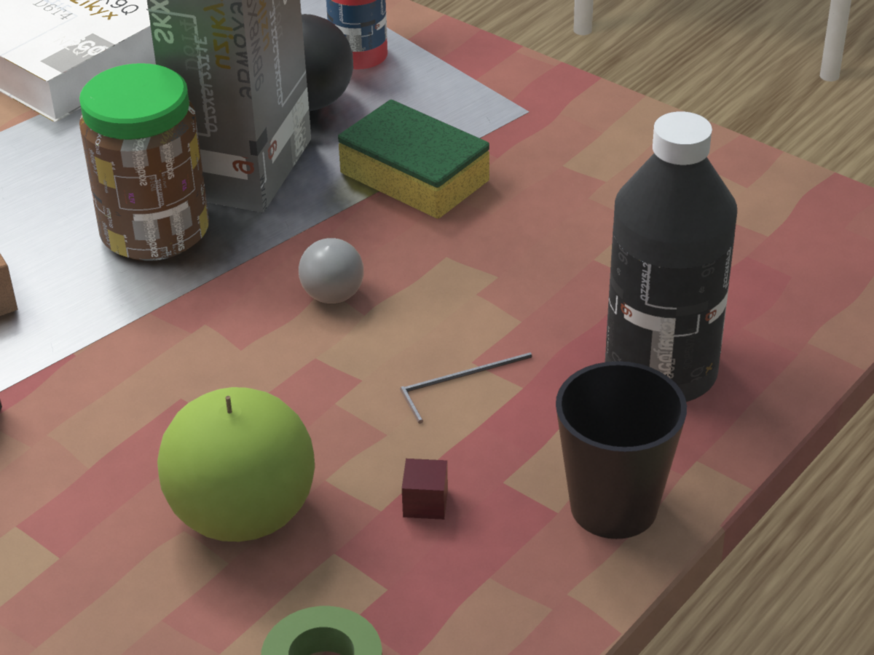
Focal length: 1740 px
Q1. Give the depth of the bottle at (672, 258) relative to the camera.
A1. 93 cm

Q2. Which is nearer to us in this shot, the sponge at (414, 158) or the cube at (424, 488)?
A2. the cube

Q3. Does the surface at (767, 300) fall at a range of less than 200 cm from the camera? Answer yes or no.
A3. yes

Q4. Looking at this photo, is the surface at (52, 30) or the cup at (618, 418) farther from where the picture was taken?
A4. the surface at (52, 30)

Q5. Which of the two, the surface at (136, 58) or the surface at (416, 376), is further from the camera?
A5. the surface at (136, 58)

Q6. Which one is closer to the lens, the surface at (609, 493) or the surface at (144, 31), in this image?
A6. the surface at (609, 493)

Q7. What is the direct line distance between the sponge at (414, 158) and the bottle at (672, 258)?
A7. 26 cm

